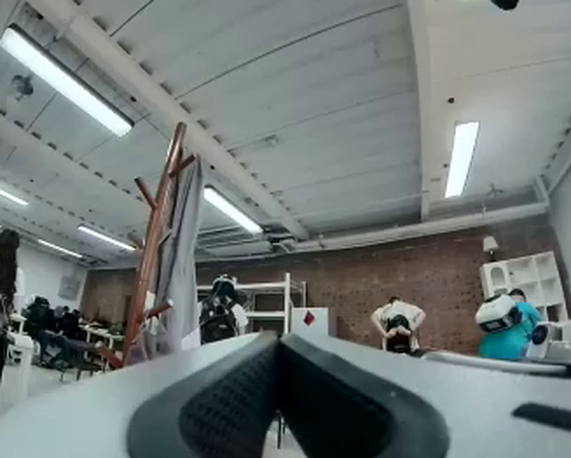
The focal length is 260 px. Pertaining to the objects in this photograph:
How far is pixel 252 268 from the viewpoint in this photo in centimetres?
496.6

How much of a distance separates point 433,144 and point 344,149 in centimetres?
96.7

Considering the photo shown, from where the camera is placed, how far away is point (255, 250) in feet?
15.775

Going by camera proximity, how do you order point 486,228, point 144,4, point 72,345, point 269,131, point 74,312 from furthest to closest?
point 74,312, point 72,345, point 486,228, point 269,131, point 144,4

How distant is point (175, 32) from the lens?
146.5 centimetres

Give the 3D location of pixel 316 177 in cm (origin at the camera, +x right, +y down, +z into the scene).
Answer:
(38.8, -63.3, 317.6)

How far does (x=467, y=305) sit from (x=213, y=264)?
14.979 ft

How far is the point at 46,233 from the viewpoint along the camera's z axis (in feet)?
15.400

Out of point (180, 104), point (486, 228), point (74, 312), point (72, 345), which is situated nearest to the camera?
point (180, 104)

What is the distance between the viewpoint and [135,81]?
1.653 meters

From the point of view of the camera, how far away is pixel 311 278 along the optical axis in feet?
14.458

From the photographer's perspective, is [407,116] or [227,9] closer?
[227,9]

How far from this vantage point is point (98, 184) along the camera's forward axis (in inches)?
130.16

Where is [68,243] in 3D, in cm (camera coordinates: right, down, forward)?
(-501.5, 41.6, 509.2)

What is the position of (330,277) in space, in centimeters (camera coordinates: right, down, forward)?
(74.6, 79.6, 428.7)

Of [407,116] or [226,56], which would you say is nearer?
[226,56]

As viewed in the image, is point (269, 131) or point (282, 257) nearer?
point (269, 131)

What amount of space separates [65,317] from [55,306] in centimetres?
38.3

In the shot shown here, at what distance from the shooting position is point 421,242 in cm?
385.5

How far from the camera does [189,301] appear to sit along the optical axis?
659 mm

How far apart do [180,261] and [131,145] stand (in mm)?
2611

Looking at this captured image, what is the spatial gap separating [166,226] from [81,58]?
79.31 inches

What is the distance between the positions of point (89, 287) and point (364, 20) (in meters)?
7.717
